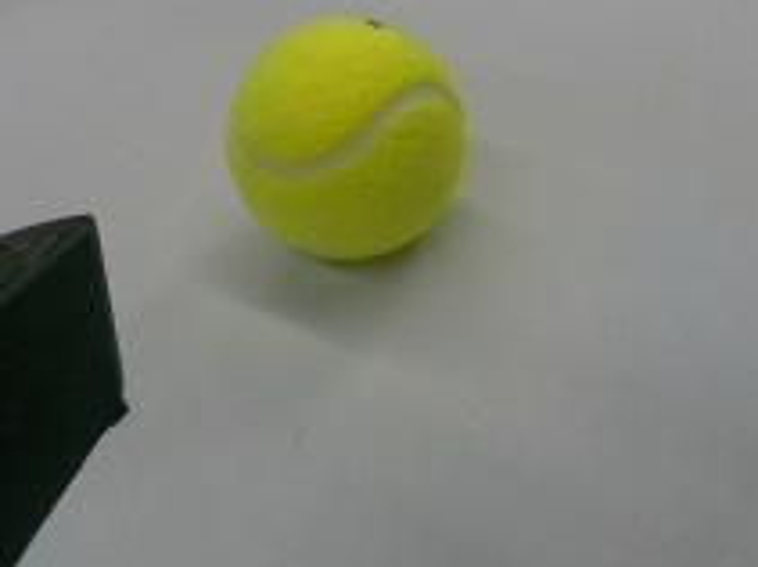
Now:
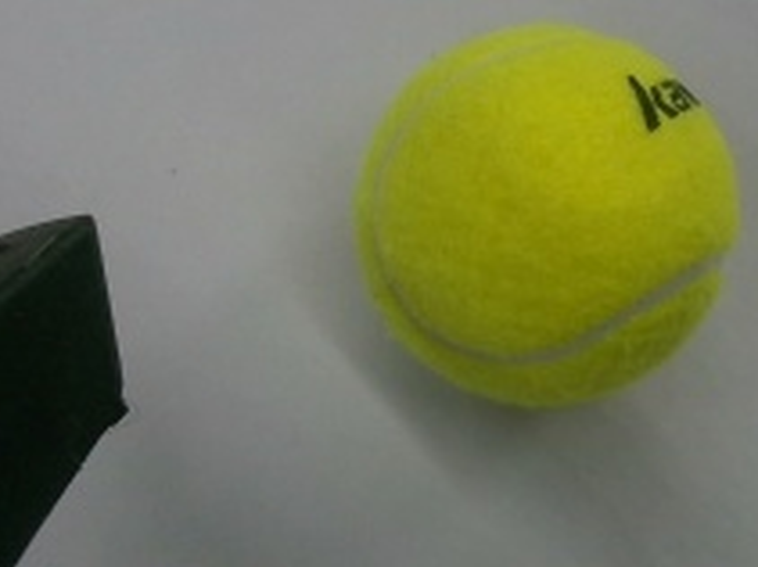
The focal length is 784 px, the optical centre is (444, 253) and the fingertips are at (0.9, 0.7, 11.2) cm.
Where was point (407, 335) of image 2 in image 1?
[269, 206]
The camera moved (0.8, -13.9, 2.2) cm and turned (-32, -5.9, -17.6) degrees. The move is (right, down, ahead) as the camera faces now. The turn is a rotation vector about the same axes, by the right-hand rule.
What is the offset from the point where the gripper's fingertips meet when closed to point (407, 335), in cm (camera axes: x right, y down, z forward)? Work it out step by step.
Match in image 1: (269, 206)
Lens distortion: small
Without the rotation = (269, 206) rotated by (32, 5.9, 17.6) degrees = (427, -347)
Parallax in y = -347 − 335 = -682 px
Pixels from centre = -347 − 253 = -600 px
Depth = (focal length × move down − pixels from centre × move ahead) ÷ parallax = (784 × (-13.9) − (-600) × 2.2) ÷ (-682) = (-10897.6 − (-1320)) ÷ (-682) = -9577.6 ÷ (-682) = 14.0 cm
Right of the camera = (x − centre x) × depth ÷ focal length = (407 − 444) × 14.0 ÷ 784 = -0.7 cm
Down from the camera = (y − centre y) × depth ÷ focal length = (335 − 253) × 14.0 ÷ 784 = 1.5 cm
Offset = (right, down, depth) − fingertips = (-0.7, 1.5, 14.0) − (0.9, 0.7, 11.2) = (-1.6, 0.8, 2.8) cm
Would the fingertips close on that exact spot? no
